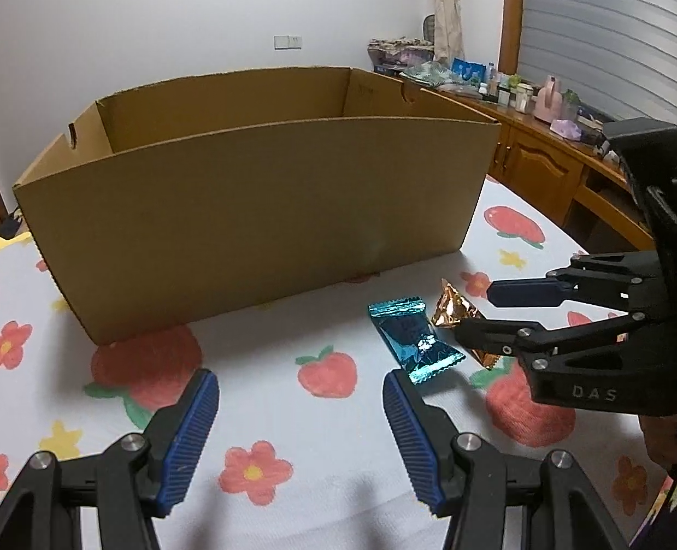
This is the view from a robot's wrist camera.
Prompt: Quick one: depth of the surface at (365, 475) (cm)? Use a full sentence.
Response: In camera coordinates, the surface at (365, 475) has a depth of 14.1 cm.

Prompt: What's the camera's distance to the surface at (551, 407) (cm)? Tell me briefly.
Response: The surface at (551, 407) sits 17.5 cm from the camera.

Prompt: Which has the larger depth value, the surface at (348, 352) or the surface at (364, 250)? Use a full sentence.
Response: From the camera's viewpoint, the farther of the surface at (348, 352) and the surface at (364, 250) is the surface at (364, 250).

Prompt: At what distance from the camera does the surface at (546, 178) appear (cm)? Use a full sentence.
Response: The distance between the lens and the surface at (546, 178) is 112.8 cm.

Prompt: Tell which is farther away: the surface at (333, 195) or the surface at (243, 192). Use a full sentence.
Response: Checking the surface at (333, 195) against the surface at (243, 192), the farther from the camera turns out to be the surface at (333, 195).

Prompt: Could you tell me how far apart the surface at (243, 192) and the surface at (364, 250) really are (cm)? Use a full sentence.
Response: As the crow flies, the surface at (243, 192) to the surface at (364, 250) is 9.9 cm.

